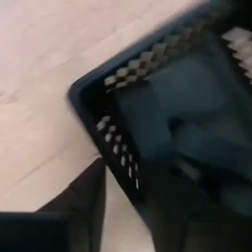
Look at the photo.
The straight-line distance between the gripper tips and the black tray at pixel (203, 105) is 3in.
